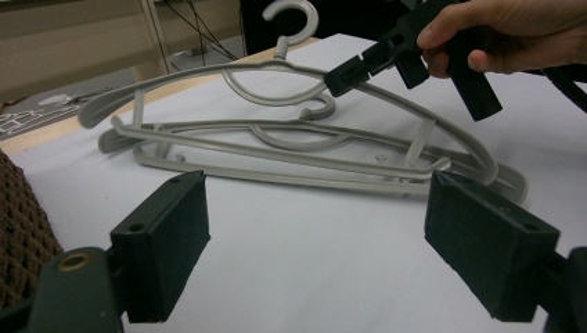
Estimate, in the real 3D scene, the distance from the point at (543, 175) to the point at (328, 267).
23.4cm.
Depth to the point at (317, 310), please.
19.3cm.
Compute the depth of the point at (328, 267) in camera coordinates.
21.7cm.
